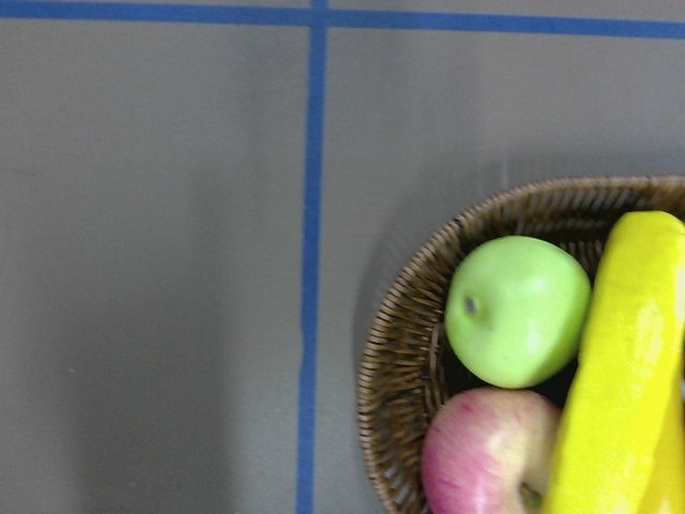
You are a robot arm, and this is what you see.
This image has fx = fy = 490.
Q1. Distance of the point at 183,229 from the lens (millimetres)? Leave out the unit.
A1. 282

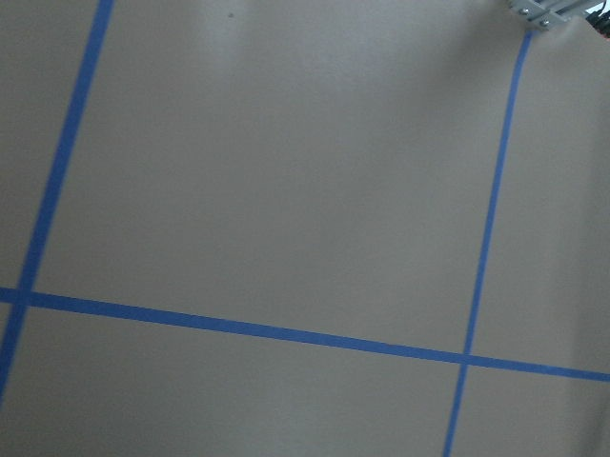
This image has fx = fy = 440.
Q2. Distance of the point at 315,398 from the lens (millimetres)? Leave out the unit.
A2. 390

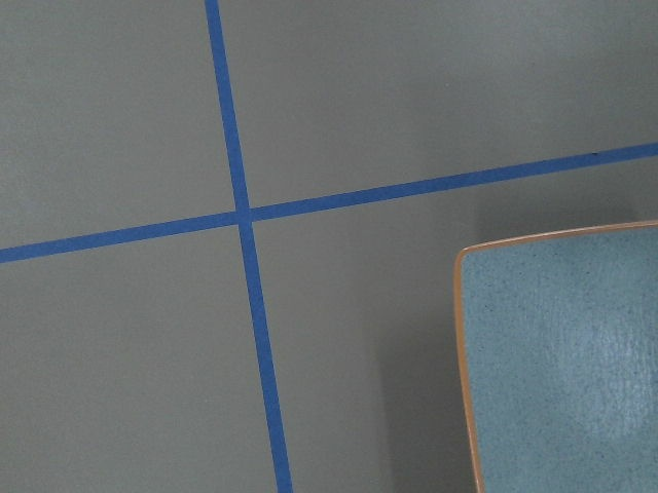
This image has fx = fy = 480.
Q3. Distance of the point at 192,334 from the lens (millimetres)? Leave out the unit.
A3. 341

